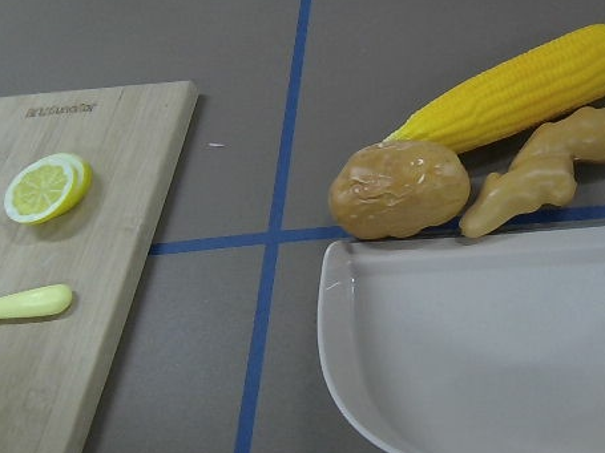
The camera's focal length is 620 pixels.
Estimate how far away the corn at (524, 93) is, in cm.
41.0
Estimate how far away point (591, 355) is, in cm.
35.2
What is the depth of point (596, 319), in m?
0.361
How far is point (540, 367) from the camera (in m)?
0.354
